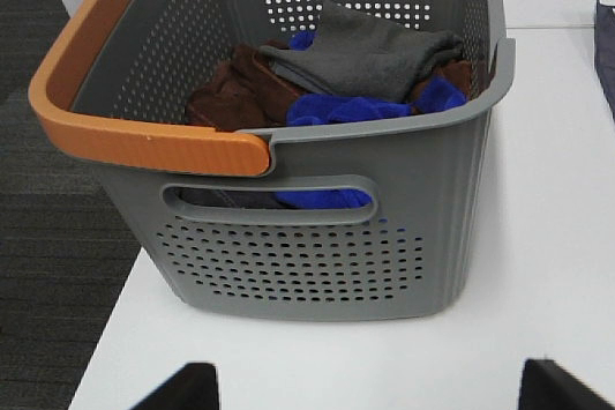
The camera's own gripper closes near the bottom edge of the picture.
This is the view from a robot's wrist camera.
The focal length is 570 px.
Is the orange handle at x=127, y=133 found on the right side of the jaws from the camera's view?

no

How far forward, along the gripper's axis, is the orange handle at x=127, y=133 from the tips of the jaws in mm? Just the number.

181

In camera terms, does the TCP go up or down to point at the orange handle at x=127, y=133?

up

